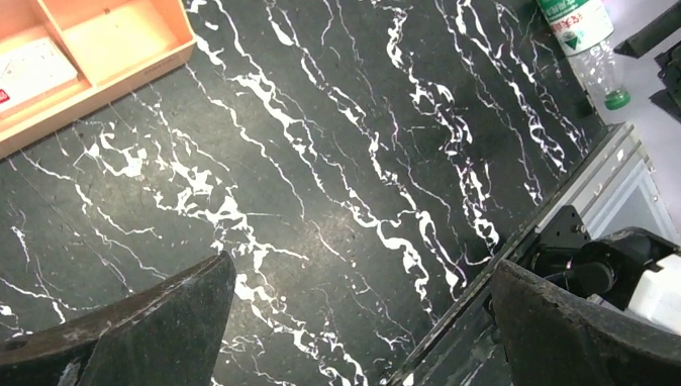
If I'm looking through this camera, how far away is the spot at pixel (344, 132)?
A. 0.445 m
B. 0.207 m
A
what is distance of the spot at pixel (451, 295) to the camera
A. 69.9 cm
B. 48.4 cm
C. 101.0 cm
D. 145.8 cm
B
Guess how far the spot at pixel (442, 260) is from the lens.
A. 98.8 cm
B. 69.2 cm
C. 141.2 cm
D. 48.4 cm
D
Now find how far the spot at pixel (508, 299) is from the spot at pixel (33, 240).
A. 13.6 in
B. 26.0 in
A
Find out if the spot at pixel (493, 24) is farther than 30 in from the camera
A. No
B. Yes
A
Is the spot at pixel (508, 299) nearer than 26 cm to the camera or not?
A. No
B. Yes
B
